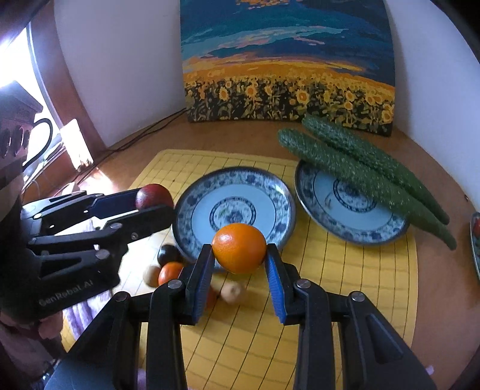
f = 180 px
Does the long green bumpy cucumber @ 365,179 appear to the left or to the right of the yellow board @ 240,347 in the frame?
right
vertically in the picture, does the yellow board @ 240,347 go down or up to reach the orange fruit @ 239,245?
up
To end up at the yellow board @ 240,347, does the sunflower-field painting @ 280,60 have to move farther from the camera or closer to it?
closer
